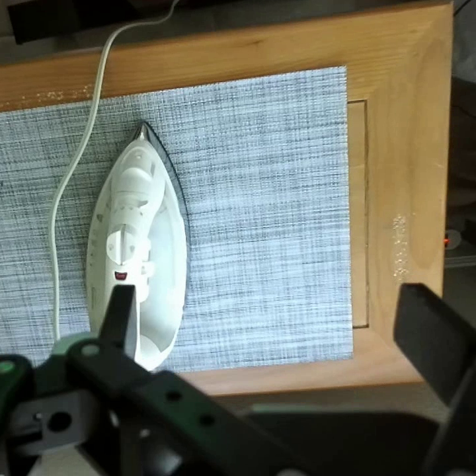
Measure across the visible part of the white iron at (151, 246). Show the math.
Actual span ≈ 10.8 cm
Edge pixels: (87, 242), (187, 249)
Span in pixels = √((187 - 87)² + (249 - 242)²) = 100 px
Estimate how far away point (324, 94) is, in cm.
49.2
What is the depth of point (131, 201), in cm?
44.1
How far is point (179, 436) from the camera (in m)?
0.082
